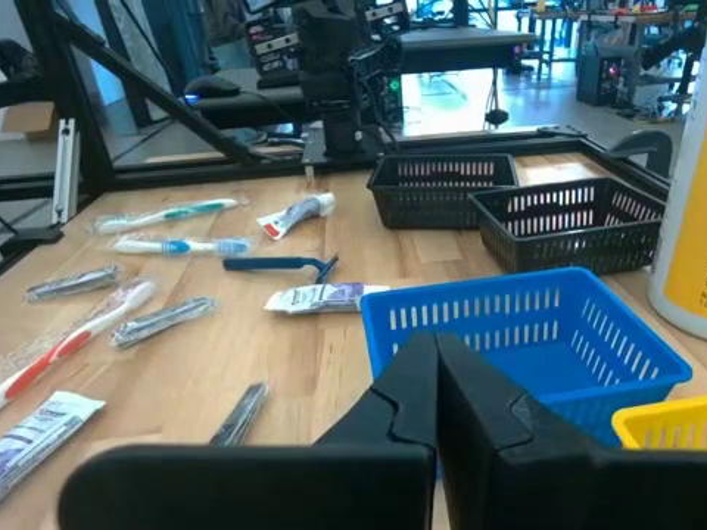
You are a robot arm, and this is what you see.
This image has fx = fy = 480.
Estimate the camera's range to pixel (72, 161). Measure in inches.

26.3 inches

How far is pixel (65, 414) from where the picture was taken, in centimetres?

30.4 centimetres

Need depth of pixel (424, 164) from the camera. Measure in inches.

23.0 inches

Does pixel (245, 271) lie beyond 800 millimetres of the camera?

No

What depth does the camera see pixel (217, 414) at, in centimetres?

30.7 centimetres

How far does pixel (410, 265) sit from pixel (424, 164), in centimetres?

18.5 centimetres

